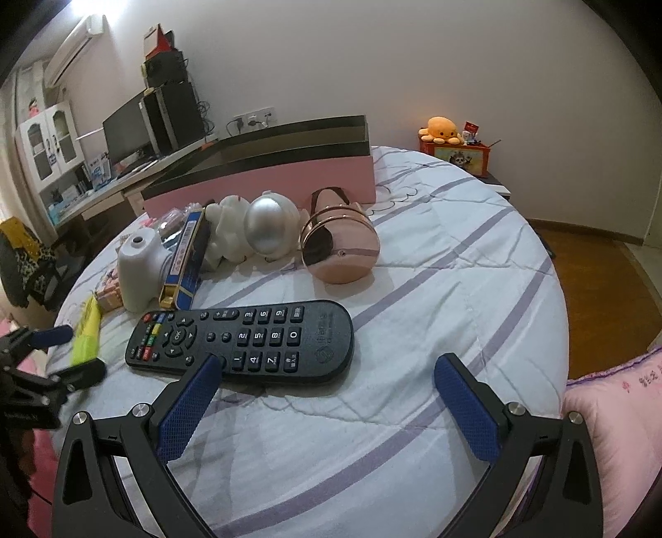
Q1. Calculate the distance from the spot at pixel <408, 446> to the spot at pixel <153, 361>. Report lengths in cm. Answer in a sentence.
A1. The 3D distance between the spot at pixel <408, 446> and the spot at pixel <153, 361> comes to 13.7 cm.

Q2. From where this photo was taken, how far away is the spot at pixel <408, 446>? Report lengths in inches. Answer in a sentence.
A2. In this image, the depth of the spot at pixel <408, 446> is roughly 3.1 in.

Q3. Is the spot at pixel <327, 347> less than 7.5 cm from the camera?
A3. no

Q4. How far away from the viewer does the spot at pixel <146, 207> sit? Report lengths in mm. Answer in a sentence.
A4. The spot at pixel <146, 207> lies at roughly 256 mm from the camera.

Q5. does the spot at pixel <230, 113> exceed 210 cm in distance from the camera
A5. no

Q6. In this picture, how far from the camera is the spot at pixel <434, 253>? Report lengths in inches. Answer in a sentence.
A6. In camera coordinates, the spot at pixel <434, 253> has a depth of 6.3 in.

